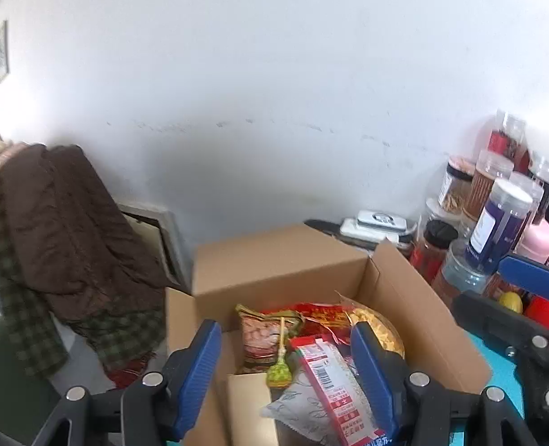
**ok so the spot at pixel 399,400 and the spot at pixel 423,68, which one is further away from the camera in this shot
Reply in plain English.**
That's the spot at pixel 423,68.

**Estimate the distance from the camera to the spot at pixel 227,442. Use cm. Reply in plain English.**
The spot at pixel 227,442 sits about 19.9 cm away.

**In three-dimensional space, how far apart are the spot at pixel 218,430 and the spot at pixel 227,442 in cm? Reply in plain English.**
Somewhere around 2.8 cm.

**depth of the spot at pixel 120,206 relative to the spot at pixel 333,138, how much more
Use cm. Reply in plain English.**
Around 36.9 cm deeper.

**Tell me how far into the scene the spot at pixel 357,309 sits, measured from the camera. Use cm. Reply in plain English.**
The camera is 28.8 cm from the spot at pixel 357,309.

